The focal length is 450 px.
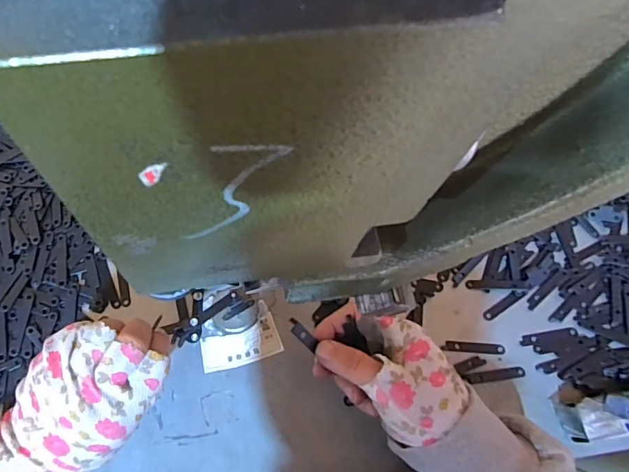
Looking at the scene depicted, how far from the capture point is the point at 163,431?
1.149 feet

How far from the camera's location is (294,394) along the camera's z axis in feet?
1.238

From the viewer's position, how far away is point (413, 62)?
0.245 ft

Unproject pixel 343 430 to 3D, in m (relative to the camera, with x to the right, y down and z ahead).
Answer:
(0.020, 0.157, 0.375)

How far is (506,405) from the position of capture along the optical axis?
1.319ft

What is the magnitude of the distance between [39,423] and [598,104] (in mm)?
303

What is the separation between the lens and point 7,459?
0.819 ft

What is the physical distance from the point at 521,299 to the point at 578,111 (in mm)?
323

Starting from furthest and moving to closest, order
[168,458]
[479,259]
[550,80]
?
[479,259] → [168,458] → [550,80]

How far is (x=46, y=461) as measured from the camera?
253 millimetres

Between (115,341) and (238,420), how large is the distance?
0.149 meters

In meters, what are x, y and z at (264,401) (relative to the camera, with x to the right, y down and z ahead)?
(-0.044, 0.136, 0.372)

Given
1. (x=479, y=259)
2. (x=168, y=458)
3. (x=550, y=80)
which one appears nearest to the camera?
(x=550, y=80)

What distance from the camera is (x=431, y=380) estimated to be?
0.976ft

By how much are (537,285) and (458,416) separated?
0.198 meters

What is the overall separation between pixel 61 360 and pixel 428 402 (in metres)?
0.223

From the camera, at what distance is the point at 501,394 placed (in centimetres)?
40.5

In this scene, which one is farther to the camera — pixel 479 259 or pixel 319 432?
pixel 479 259

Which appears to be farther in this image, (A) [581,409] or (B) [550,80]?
(A) [581,409]

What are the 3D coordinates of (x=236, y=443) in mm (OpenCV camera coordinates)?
(-64, 165, 357)

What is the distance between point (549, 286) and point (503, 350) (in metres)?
0.078

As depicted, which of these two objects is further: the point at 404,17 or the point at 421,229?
the point at 421,229

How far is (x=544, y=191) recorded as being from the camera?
155mm
